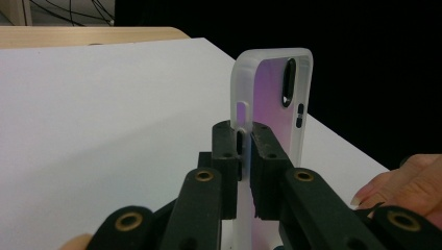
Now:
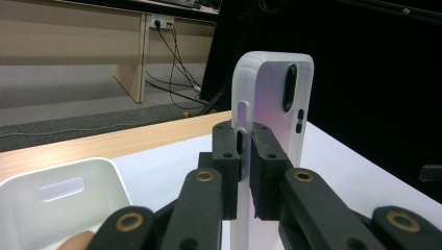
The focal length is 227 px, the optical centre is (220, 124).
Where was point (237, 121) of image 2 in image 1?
moved
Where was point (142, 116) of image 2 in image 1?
hidden
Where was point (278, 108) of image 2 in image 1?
moved
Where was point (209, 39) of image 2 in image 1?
out of view
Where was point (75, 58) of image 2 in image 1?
out of view
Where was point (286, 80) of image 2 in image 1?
moved
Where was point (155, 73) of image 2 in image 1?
out of view
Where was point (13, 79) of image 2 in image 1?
out of view
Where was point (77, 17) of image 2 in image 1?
out of view
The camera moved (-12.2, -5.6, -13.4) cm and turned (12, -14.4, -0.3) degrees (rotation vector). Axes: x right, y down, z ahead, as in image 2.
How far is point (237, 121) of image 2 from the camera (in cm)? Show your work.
In image 1: it moved, so can't triangulate
Estimated depth ≈ 10.5 cm
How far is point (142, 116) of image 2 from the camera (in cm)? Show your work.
In image 1: hidden, so can't triangulate
Estimated depth ≈ 162.4 cm
